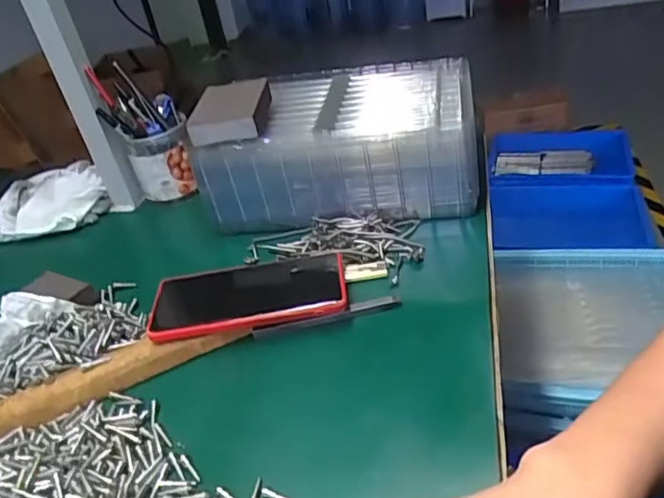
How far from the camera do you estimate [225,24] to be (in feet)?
8.798

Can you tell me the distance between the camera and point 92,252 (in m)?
0.710

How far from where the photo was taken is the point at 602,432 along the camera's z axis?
0.948 ft

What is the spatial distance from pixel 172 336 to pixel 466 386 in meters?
0.230

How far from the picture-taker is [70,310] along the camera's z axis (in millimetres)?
516

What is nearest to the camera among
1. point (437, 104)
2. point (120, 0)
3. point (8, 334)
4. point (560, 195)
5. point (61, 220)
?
point (8, 334)

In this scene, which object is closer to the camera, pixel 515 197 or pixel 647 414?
pixel 647 414

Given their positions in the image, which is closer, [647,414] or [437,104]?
[647,414]

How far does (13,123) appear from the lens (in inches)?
69.43

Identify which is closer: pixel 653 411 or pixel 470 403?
pixel 653 411

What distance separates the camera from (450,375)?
0.416 m

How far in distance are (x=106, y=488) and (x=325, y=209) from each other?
0.316 m

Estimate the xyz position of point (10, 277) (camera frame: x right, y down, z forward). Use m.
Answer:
(-0.410, 0.036, 0.727)

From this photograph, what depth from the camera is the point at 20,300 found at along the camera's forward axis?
505mm

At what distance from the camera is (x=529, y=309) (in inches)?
32.59

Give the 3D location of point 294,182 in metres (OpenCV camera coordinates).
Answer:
(-0.037, -0.064, 0.555)

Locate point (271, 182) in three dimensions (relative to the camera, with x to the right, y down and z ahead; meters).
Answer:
(-0.059, -0.065, 0.557)

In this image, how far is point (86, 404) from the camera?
0.440 metres

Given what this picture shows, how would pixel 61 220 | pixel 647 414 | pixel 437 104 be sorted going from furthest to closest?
1. pixel 61 220
2. pixel 437 104
3. pixel 647 414

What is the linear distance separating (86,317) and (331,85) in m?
0.351

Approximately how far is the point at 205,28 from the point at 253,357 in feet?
8.405

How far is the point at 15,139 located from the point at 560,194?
5.388 feet

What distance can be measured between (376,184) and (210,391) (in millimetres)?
249
